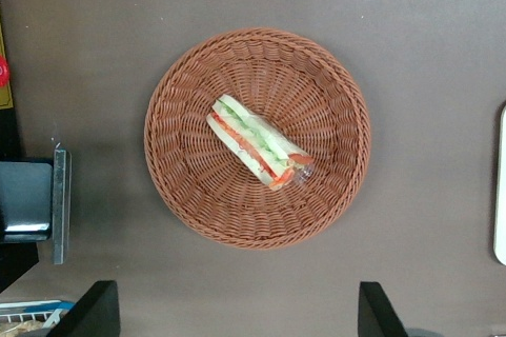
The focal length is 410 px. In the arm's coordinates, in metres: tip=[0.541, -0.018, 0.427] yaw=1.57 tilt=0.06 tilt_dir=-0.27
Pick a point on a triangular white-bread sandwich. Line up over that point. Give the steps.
Triangular white-bread sandwich: at (275, 159)
Spot straight below the gripper: (264, 141)
Gap right in the picture ≈ 0.013 m
Gap up in the picture ≈ -0.018 m
Picture right, in the arm's axes = (cos(yaw), sin(yaw)) = (cos(1.57), sin(1.57)) = (0.001, 1.000)
Picture up, in the arm's axes = (-sin(yaw), cos(yaw)) = (-1.000, 0.001)
Move = gap right × picture right + gap up × picture up = 0.013 × (0.001, 1.000) + (-0.018) × (-1.000, 0.001) = (0.018, 0.013) m
New position = tip + move = (0.541, -0.018) + (0.018, 0.013) = (0.559, -0.005) m
Distance to move = √(0.018² + 0.013²) = 0.022 m
Lined up to begin with (within 0.02 m)? 0.022 ≥ 0.02, so no
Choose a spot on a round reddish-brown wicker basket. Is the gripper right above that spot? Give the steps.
Round reddish-brown wicker basket: at (277, 72)
Spot straight below the gripper: (264, 141)
Gap right in the picture ≈ 0.017 m
Gap up in the picture ≈ 0.079 m
Picture right, in the arm's axes = (cos(yaw), sin(yaw)) = (cos(1.57), sin(1.57)) = (0.001, 1.000)
Picture up, in the arm's axes = (-sin(yaw), cos(yaw)) = (-1.000, 0.001)
Move = gap right × picture right + gap up × picture up = 0.017 × (0.001, 1.000) + 0.079 × (-1.000, 0.001) = (-0.079, 0.017) m
New position = tip + move = (0.541, -0.018) + (-0.079, 0.017) = (0.462, -0.001) m
Distance to move = √((-0.079)² + 0.017²) = 0.081 m
Lined up (within 0.02 m)? 0.081 ≥ 0.02, so no
